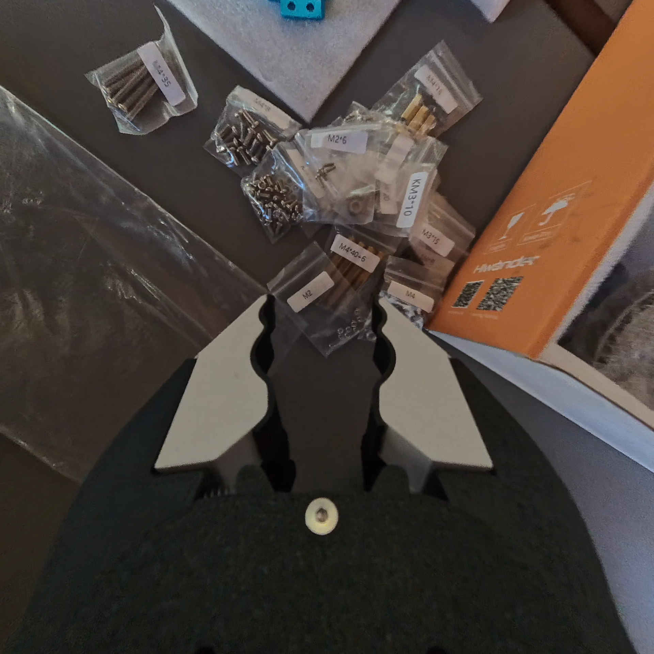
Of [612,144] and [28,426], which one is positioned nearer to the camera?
[612,144]

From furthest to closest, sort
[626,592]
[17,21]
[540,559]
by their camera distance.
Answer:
[626,592] → [17,21] → [540,559]

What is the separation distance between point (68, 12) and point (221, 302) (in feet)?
0.573

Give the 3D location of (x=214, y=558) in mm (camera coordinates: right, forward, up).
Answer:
(-18, 45, -38)

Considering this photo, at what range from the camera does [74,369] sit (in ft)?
0.560

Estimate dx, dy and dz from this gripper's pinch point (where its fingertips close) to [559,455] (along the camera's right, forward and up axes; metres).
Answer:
(0.163, 0.039, -0.105)

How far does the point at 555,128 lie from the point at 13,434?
1.241 feet

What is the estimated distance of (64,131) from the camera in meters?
0.156

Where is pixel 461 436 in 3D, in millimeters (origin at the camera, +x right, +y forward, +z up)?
(33, 68, -27)

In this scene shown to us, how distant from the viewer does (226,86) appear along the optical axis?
0.515 ft

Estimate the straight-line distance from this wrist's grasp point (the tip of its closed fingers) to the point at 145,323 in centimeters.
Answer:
11.3

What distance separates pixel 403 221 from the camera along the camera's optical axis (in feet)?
0.499

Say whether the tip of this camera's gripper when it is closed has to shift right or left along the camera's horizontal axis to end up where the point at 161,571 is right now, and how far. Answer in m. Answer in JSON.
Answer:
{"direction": "left", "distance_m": 0.025}

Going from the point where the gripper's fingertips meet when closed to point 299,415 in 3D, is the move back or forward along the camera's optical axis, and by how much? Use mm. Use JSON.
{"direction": "forward", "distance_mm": 29}

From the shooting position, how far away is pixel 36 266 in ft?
0.535

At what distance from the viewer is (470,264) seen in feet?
0.531

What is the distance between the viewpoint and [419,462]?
64 mm

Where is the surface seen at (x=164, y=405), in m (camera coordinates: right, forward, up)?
(-0.045, 0.076, -0.022)

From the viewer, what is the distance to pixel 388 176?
0.152 meters

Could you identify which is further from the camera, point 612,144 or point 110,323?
point 110,323

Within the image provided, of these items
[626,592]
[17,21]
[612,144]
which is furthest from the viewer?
[626,592]

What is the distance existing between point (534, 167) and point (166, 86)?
212mm

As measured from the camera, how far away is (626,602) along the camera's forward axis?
207mm

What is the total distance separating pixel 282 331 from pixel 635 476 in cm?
27.0

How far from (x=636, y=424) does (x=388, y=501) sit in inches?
4.57

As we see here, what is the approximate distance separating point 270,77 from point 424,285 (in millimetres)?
148

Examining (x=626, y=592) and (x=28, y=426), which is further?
(x=626, y=592)
